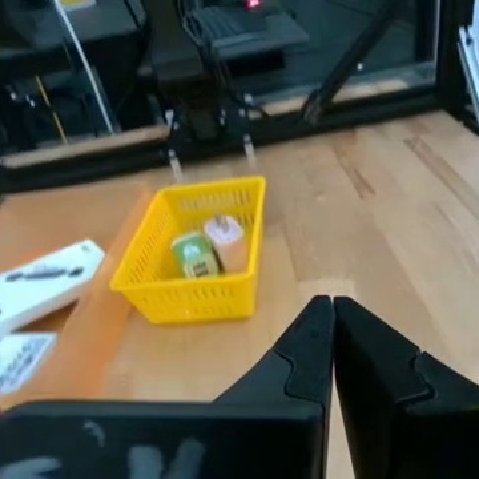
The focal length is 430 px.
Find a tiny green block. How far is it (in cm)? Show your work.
Location: (189, 256)
Endpoints: (179, 262), (211, 250)
Apparent size = √((211 − 179)² + (262 − 250)²) = 34 px
True size ≈ 3.0 cm
Distance = focal length × true size / apparent size = 430 × 3.0 / 34 = 37.9 cm
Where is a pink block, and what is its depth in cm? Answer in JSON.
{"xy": [225, 237], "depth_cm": 37.9}
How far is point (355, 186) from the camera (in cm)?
50.0
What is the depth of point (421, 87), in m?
0.665
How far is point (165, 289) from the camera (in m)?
0.325
